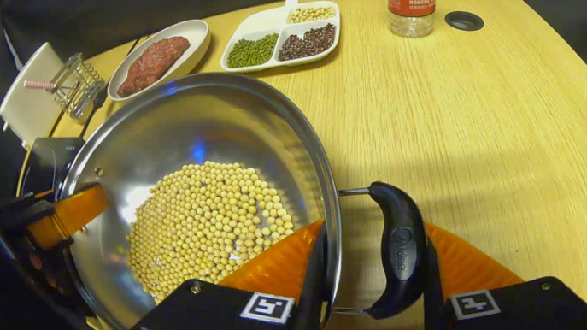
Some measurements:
the point at column 372, row 147 depth (from camera) (cm): 22.4
the point at column 257, row 12 to the point at column 231, row 207 dist (cm): 39.4
the point at column 257, row 12 camera range (cm): 42.0
the point at column 559, row 273 distance from lens (cm): 11.4
the point at column 442, row 31 depth estimate (cm): 27.1
the point at column 231, row 207 depth (from camera) (cm): 22.0
the point at column 431, row 63 to the point at column 372, row 147 dist (cm): 13.4
depth at the point at column 532, row 34 (cm): 22.1
